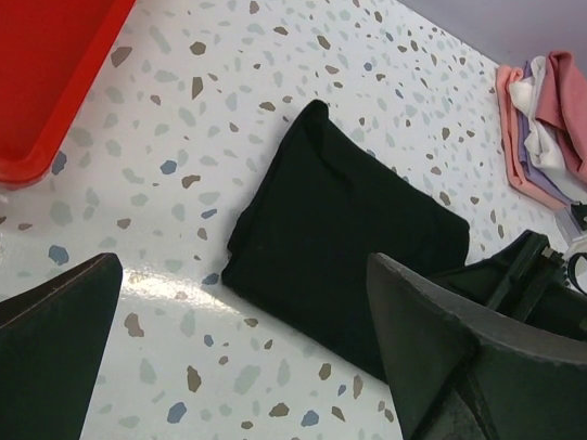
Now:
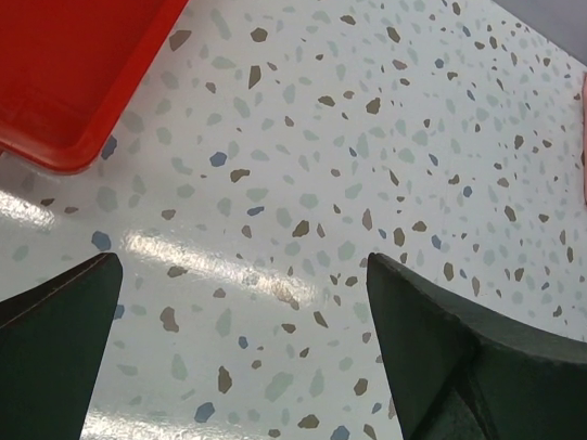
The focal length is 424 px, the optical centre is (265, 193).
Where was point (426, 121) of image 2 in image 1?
[361, 120]
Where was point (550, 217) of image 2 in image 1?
[480, 199]
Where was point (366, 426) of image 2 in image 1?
[333, 408]
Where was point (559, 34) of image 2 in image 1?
[470, 36]
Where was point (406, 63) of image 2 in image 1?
[338, 67]
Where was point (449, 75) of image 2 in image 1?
[378, 76]
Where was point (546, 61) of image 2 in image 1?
[462, 60]
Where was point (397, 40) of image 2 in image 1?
[328, 47]
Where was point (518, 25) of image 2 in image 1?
[434, 29]
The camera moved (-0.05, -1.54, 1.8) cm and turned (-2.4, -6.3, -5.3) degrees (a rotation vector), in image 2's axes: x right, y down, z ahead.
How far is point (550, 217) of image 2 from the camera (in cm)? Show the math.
Same point in image 1: (480, 199)
Lens distortion: small
Corrected for the turn = (480, 199) rotated by (2.4, 6.3, 5.3) degrees = (541, 204)
Parallax in y = 204 − 217 = -13 px
Pixels from centre = 204 − 193 = 11 px
Depth = (focal length × move down − pixels from centre × move ahead) / parallax = (424 × (-1.54) − 11 × 1.8) / (-13) = (-652.96 − 19.8) / (-13) = -672.76 / (-13) = 51.8 cm
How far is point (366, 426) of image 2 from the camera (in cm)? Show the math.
Same point in image 1: (333, 408)
Lens distortion: small
Corrected for the turn = (333, 408) rotated by (2.4, 6.3, 5.3) degrees = (360, 398)
Parallax in y = 398 − 426 = -28 px
Pixels from centre = 398 − 193 = 205 px
Depth = (focal length × move down − pixels from centre × move ahead) / parallax = (424 × (-1.54) − 205 × 1.8) / (-28) = (-652.96 − 369) / (-28) = -1021.96 / (-28) = 36.5 cm
